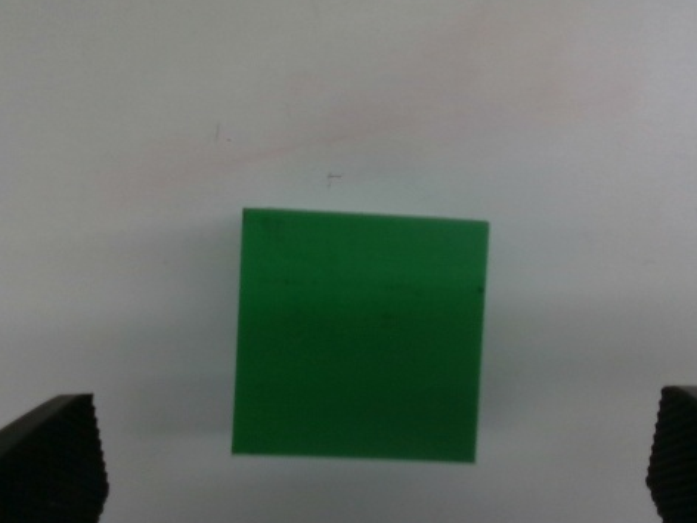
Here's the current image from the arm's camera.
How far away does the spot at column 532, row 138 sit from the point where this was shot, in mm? 179mm.
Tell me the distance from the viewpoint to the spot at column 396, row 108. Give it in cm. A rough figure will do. 18cm.
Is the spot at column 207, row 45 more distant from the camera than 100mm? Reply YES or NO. YES.
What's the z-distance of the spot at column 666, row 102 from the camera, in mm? 180mm.
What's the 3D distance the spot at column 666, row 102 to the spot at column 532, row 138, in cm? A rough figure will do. 4cm.
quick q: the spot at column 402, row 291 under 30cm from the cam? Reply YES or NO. YES.
